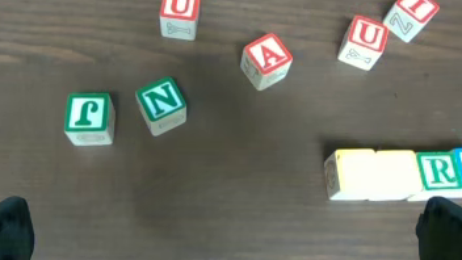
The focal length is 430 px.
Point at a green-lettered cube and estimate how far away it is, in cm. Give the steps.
Position in the image: (89, 114)
Edge pixels: (89, 93), (89, 145)
Size in pixels = 145 - 93 = 52 px
True size ≈ 3.8 cm
Distance = focal length · true size / size in pixels = 430 · 3.8 / 52 = 31.4 cm
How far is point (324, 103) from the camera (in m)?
0.35
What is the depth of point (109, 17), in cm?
38.0
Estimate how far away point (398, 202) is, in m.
0.32
